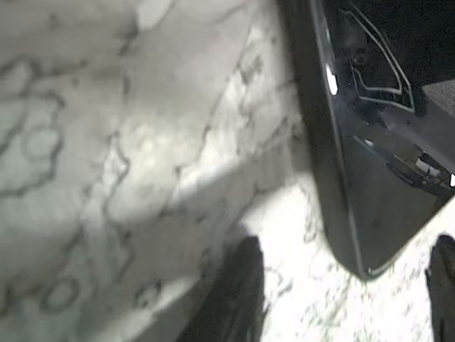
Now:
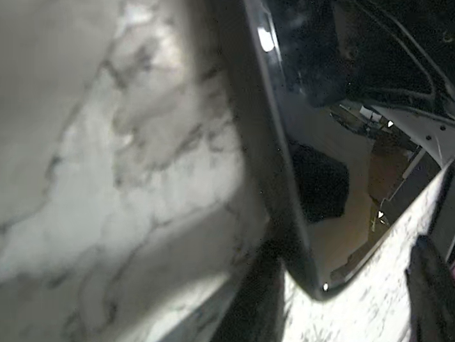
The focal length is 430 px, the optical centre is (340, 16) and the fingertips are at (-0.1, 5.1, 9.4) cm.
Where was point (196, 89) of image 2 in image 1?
[286, 90]
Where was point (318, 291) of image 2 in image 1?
[364, 272]
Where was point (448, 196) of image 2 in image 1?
out of view
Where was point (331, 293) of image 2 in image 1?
[374, 276]
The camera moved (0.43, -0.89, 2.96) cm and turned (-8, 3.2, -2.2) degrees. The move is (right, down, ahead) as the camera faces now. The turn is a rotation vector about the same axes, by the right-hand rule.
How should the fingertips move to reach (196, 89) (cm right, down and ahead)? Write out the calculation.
Same point in image 1: (286, 90)
Lens distortion: small
Without the rotation = (286, 90) rotated by (8, -3.2, 2.2) degrees = (261, 27)
Shift in x = 261 - 196 = 65 px
Pixels from centre = 261 - 340 = -79 px
Depth = (focal length * move right - pixels from centre * move ahead) / shift = (430 * 0.43 - (-79) * 2.96) / 65 = (184.9 - (-233.84)) / 65 = 418.74 / 65 = 6.4 cm
Right of the camera = (x - centre x) * depth / focal length = (196 - 340) * 6.4 / 430 = -2.1 cm
Down from the camera = (y - centre y) * depth / focal length = (89 - 16) * 6.4 / 430 = 1.1 cm
From the fingertips = (right, down, depth) - fingertips = (-2.1, 1.1, 6.4) - (-0.1, 5.1, 9.4) = (-2.0, -4.0, -3.0) cm
Between the fingers? no
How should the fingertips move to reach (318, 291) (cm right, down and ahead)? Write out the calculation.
Same point in image 1: (364, 272)
Lens distortion: small
Without the rotation = (364, 272) rotated by (8, -3.2, 2.2) degrees = (331, 197)
Shift in y = 197 - 291 = -94 px
Pixels from centre = 197 - 16 = 181 px
Depth = (focal length * move down - pixels from centre * move ahead) / shift = (430 * (-0.89) - 181 * 2.96) / (-94) = (-382.7 - 535.76) / (-94) = -918.46 / (-94) = 9.8 cm
Right of the camera ~ -0.5 cm
Down from the camera ~ 5.8 cm
From the fingertips = (right, down, depth) - fingertips = (-0.5, 5.8, 9.8) - (-0.1, 5.1, 9.4) = (-0.4, 0.7, 0.4) cm
Between the fingers? yes
